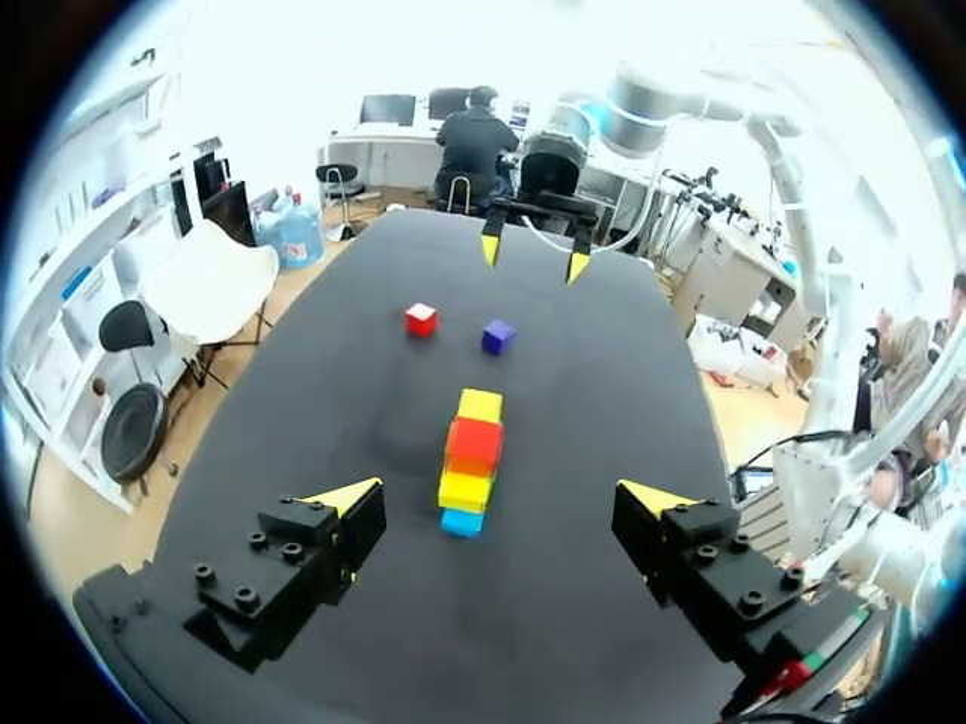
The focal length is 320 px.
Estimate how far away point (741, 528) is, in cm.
49.4
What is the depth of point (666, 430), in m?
0.384
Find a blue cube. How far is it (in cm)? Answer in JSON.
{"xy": [464, 524], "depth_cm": 24.4}
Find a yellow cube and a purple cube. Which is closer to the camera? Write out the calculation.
Yellow cube: at (477, 406), depth ≈ 25.7 cm
Purple cube: at (498, 335), depth ≈ 40.4 cm
Depths: 25.7 < 40.4
Answer: yellow cube
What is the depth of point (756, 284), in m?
1.486
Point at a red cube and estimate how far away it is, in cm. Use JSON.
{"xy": [420, 315], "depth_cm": 40.6}
